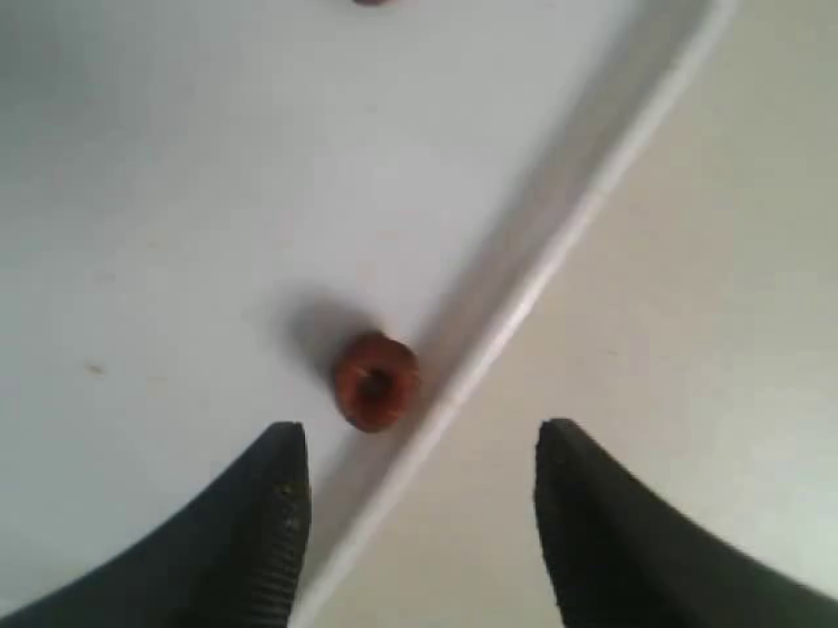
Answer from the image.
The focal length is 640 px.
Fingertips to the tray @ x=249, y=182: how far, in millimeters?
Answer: I estimate 89 millimeters.
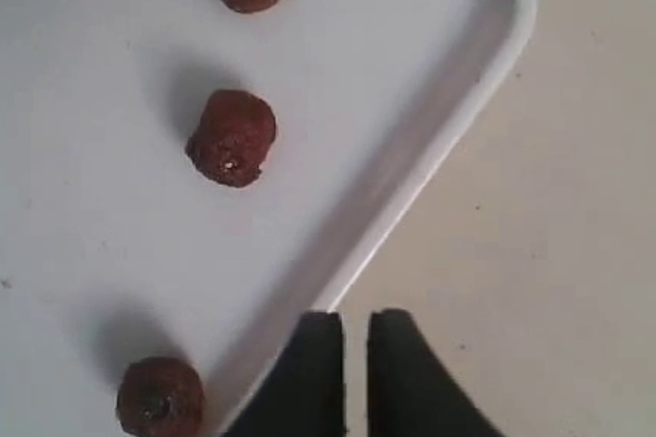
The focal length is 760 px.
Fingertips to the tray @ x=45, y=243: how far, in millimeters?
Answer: I estimate 162 millimeters.
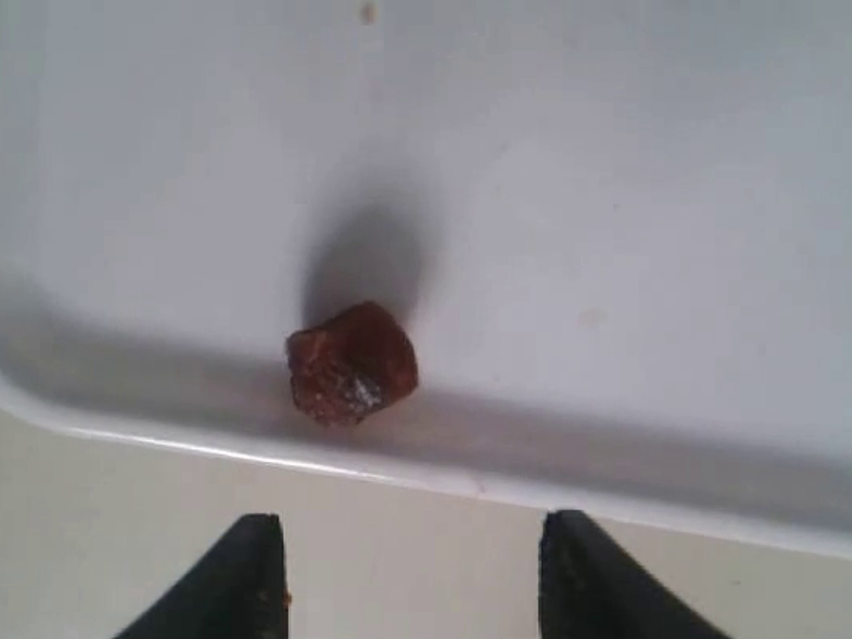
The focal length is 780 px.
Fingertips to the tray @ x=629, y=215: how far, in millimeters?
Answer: I estimate 85 millimeters.
